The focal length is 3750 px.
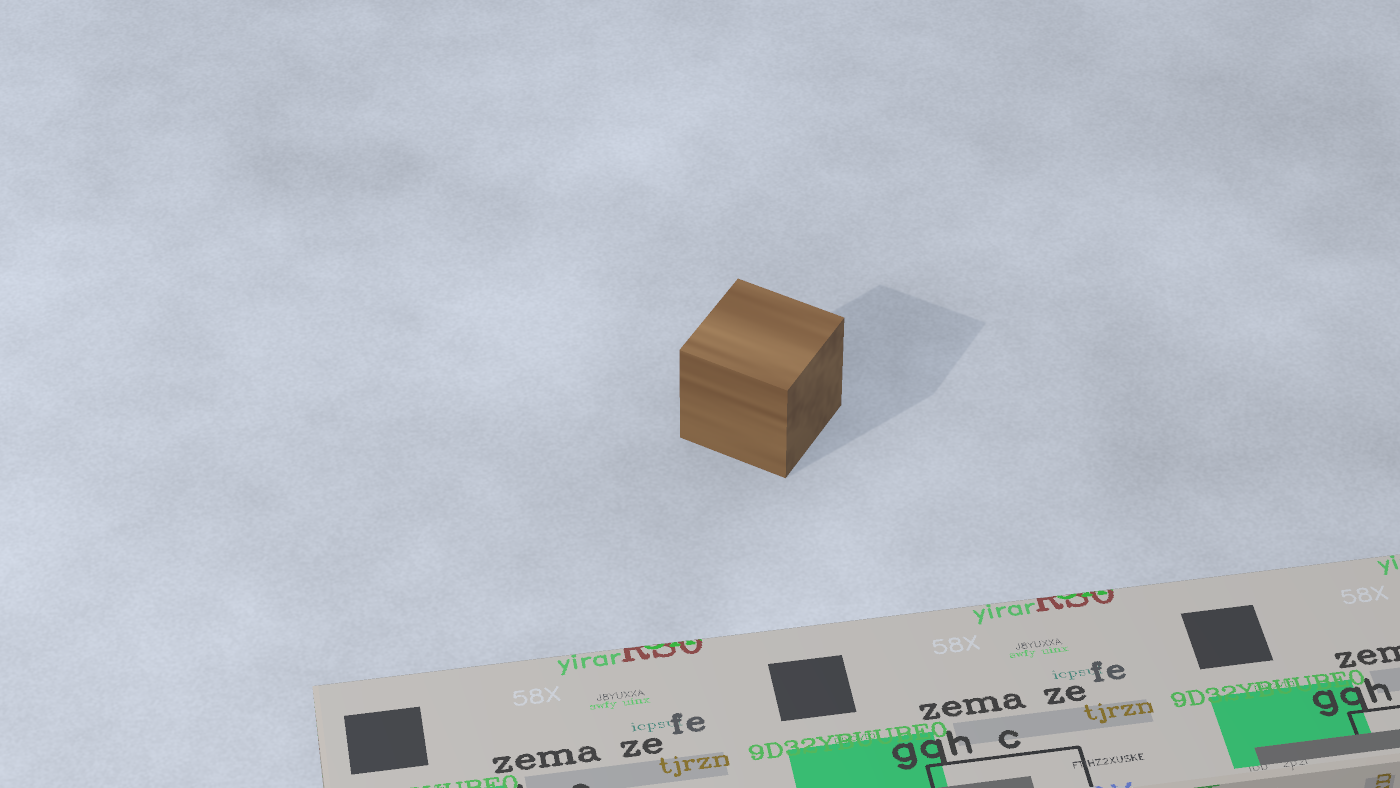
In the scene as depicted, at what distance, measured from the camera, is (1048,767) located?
1.696ft

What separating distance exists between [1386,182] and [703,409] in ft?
0.51

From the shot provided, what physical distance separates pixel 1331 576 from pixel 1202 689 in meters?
0.03

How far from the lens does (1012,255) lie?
72.9 centimetres

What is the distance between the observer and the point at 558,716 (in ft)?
1.72

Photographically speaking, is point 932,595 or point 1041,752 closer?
point 1041,752

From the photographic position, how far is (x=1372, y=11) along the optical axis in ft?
2.57

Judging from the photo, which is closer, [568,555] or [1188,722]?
[1188,722]

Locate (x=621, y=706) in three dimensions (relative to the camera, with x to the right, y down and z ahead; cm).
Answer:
(-1.1, 4.4, 52.5)

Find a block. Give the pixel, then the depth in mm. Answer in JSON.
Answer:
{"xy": [761, 377], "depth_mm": 671}

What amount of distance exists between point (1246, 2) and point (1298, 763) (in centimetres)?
30.2

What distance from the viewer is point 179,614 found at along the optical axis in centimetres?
66.0

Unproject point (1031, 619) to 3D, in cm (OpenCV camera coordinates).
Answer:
(4.7, 3.2, 53.7)

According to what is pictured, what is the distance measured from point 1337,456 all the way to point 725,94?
15.4 cm

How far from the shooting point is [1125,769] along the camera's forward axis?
0.52 metres

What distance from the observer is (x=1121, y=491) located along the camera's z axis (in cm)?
68.2

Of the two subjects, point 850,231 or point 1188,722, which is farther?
point 850,231

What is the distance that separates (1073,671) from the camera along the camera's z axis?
1.738 feet
